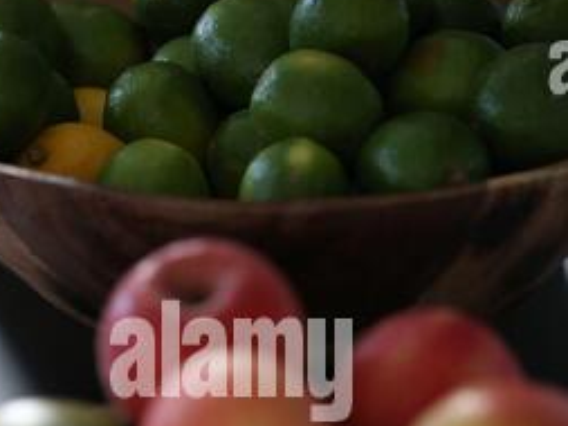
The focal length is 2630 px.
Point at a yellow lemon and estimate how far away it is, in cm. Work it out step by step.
Pixel: (70, 151)
Opposite edges: (21, 155), (122, 144)
Apparent size = √((122 - 21)² + (155 - 144)²) = 102 px
Physical size ≈ 4.6 cm
Distance = focal length × physical size / apparent size = 2630 × 4.6 / 102 = 118.6 cm
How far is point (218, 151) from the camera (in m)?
1.174
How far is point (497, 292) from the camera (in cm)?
113.1
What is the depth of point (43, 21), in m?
1.277
